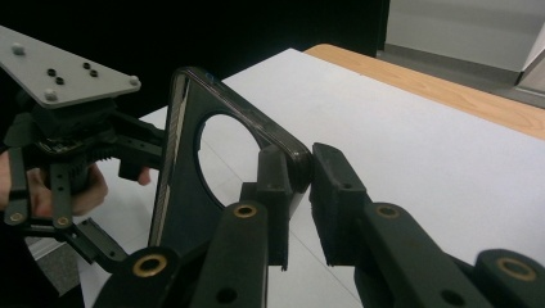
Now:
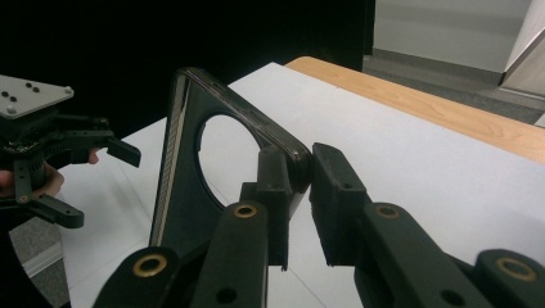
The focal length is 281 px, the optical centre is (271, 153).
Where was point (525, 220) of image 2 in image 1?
out of view
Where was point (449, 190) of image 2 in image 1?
[490, 182]
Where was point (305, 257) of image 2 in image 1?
hidden
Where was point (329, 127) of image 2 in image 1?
[355, 114]
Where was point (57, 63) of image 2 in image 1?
[67, 42]
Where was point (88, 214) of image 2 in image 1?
hidden
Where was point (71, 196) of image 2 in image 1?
hidden
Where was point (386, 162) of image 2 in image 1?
[418, 151]
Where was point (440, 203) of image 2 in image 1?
[480, 195]
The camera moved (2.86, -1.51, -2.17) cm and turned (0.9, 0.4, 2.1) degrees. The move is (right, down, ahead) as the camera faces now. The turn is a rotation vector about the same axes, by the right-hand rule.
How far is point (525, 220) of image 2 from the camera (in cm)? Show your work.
In image 1: out of view, so can't triangulate
Estimated depth ≈ 28.2 cm
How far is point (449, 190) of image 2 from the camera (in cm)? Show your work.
In image 1: (490, 182)
Lens distortion: small
With the camera's turn undone = (490, 182) rotated by (-0.9, -0.4, -2.1) degrees = (488, 178)
Shift in x = 488 − 449 = 39 px
Pixels from centre = 488 − 271 = 217 px
Depth = (focal length × move right − pixels from centre × move ahead) ÷ shift = (281 × 2.86 − 217 × (-2.17)) ÷ 39 = (803.66 − (-470.89)) ÷ 39 = 1274.55 ÷ 39 = 32.7 cm
